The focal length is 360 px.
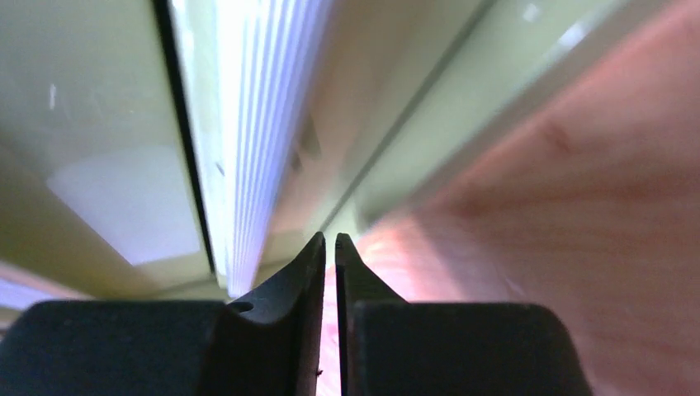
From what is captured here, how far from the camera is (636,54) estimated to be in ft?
0.214

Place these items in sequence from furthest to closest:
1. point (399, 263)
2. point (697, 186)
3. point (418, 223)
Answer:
point (399, 263) > point (418, 223) > point (697, 186)

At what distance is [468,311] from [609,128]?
0.202 feet

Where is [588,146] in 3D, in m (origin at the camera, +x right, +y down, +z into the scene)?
(0.052, -0.011, 0.076)

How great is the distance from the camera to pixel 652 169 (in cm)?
6.6

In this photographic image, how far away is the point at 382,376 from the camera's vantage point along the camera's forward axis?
3.2 centimetres

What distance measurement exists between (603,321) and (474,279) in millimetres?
42

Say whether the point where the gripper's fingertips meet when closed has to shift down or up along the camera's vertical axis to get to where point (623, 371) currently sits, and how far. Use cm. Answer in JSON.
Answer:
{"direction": "down", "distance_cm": 2.0}

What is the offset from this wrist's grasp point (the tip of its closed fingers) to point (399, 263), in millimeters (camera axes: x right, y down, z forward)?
(30, 12, 15)

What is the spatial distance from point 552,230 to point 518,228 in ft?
0.035

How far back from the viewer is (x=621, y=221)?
7.3 centimetres

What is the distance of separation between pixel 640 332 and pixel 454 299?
0.062 m

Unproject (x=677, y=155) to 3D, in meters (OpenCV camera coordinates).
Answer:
(0.059, -0.007, 0.063)

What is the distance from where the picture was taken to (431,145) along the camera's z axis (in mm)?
119

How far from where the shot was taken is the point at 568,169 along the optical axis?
8.2 cm

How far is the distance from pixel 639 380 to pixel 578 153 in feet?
0.166

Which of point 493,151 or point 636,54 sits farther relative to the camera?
point 493,151

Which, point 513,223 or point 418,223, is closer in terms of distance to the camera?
point 513,223

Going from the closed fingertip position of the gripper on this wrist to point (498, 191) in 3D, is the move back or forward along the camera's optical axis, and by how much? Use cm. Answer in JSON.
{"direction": "back", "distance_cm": 4.7}

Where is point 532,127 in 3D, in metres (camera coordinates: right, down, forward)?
(0.046, -0.017, 0.088)

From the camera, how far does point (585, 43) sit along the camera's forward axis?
2.83 inches

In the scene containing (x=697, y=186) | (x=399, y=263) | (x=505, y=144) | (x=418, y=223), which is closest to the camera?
(x=697, y=186)

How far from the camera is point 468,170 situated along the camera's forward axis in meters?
0.112

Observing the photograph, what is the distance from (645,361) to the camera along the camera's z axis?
7.4cm

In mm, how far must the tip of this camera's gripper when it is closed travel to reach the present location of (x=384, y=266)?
42

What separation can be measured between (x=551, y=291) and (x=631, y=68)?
0.180ft

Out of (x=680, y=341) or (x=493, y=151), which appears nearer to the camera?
(x=680, y=341)
